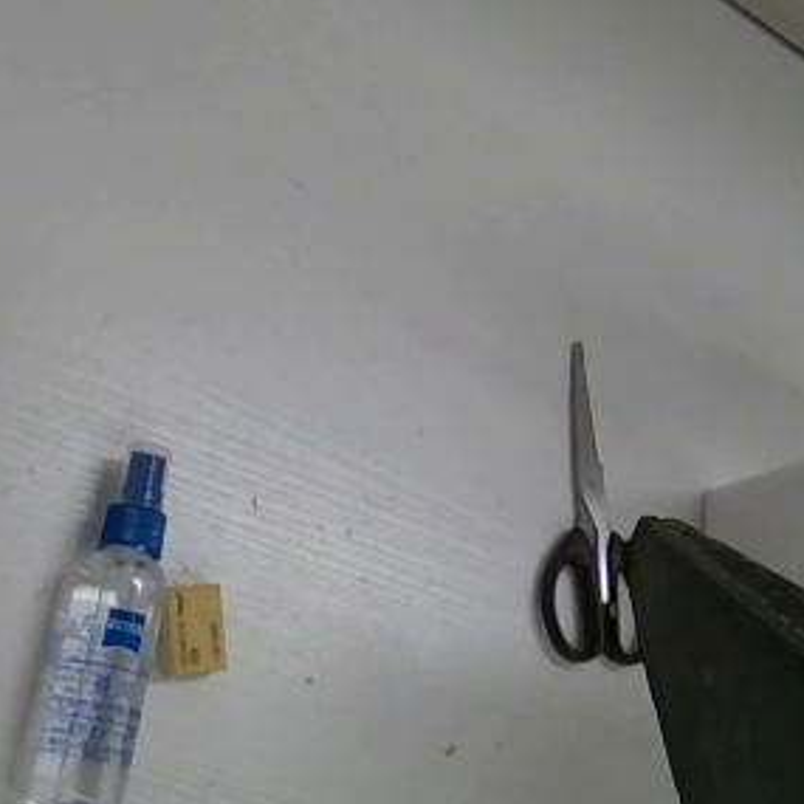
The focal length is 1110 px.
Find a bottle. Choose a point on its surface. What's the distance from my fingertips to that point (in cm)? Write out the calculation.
Where the fingertips would meet: pixel (298, 540), depth ≈ 14.9 cm
Bottle: pixel (94, 644), depth ≈ 36.7 cm
Forward = object depth - fingertip depth = 36.7 - 14.9 = 21.8 cm
Right of the fingertips ≈ -7.6 cm
Down from the fingertips ≈ 5.9 cm
Distance = sqrt(forward^2 + right^2 + down^2) = sqrt(21.8^2 + (-7.6)^2 + 5.9^2) = 23.8 cm
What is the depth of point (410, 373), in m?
0.494
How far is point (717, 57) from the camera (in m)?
0.668
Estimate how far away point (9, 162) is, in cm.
42.8
